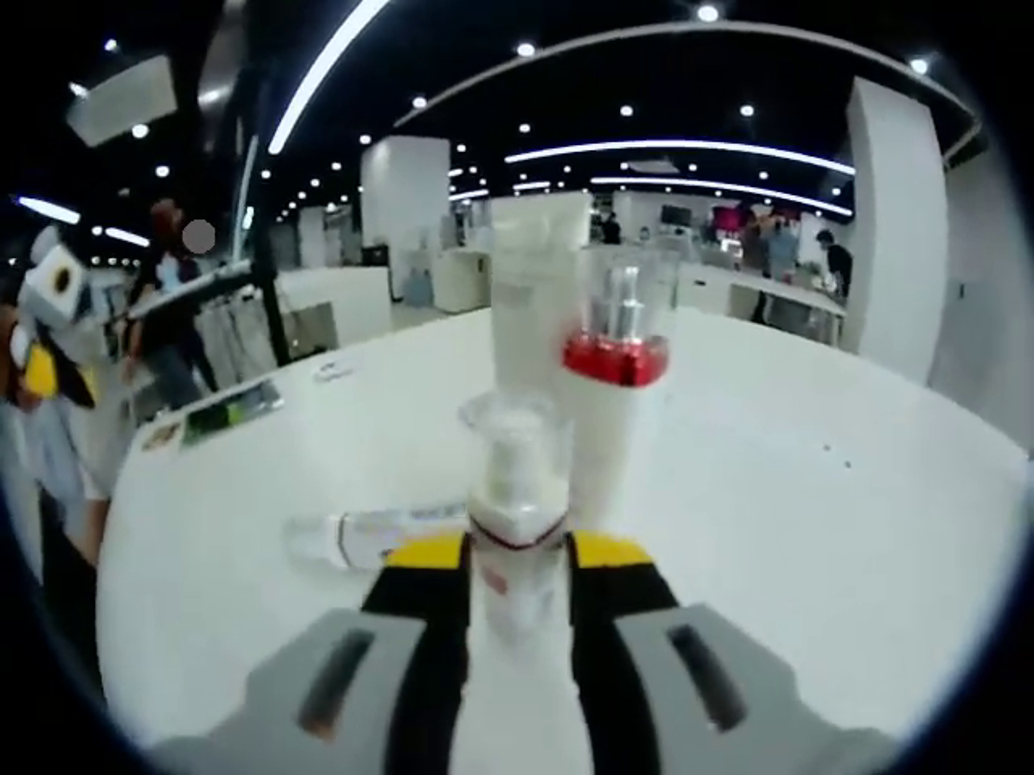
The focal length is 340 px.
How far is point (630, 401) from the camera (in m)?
0.115
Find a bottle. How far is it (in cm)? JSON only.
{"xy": [616, 359], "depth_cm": 11.5}
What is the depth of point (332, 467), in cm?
24.7
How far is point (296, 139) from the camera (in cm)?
277.8
